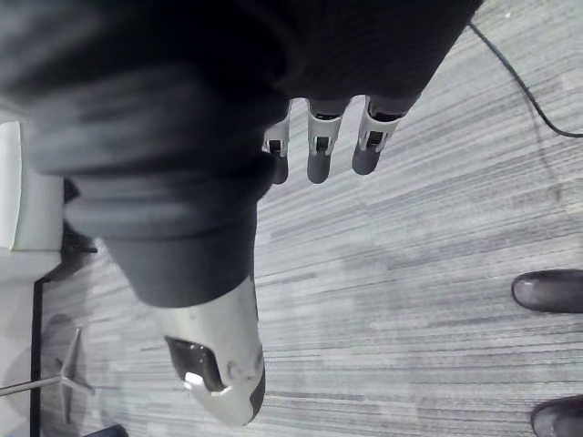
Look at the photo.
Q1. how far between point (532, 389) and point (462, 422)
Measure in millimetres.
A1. ~129mm

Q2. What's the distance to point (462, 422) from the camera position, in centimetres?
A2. 48.2cm, roughly.

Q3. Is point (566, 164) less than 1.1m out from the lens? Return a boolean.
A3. True

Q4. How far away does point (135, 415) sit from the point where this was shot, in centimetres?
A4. It's 107.0cm away.

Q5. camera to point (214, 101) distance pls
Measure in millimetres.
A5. It's roughly 42mm from the lens.

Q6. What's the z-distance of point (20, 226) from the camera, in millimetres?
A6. The camera is 1142mm from point (20, 226).

